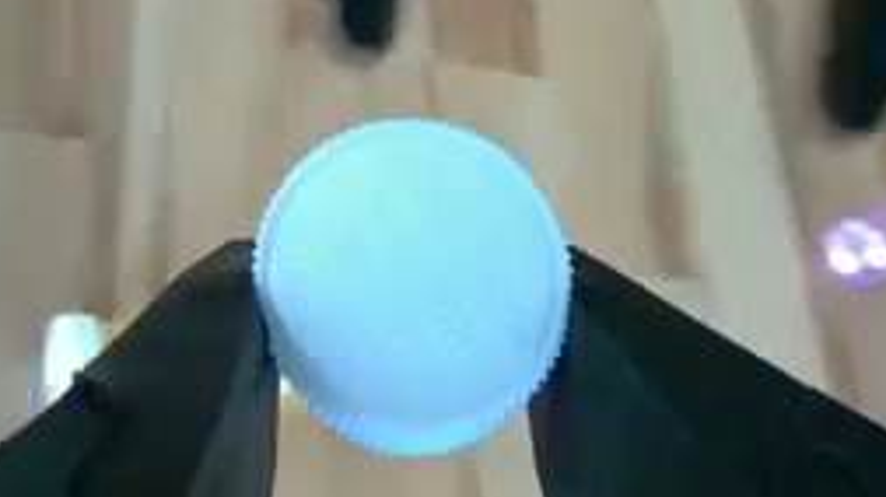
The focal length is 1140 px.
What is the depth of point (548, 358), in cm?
9.1
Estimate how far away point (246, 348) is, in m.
0.081
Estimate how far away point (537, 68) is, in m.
0.365
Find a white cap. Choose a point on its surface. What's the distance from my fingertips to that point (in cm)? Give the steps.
Where the fingertips would meet: pixel (420, 298), depth ≈ 11.0 cm
White cap: pixel (407, 292), depth ≈ 9.0 cm
Ahead = object depth - fingertip depth = 9.0 - 11.0 = -2.0 cm
Right of the fingertips ≈ -0.3 cm
Down from the fingertips ≈ -0.4 cm
Straight-line distance = √(ahead² + right² + down²) = √((-2.0)² + (-0.3)² + (-0.4)²) = 2.1 cm
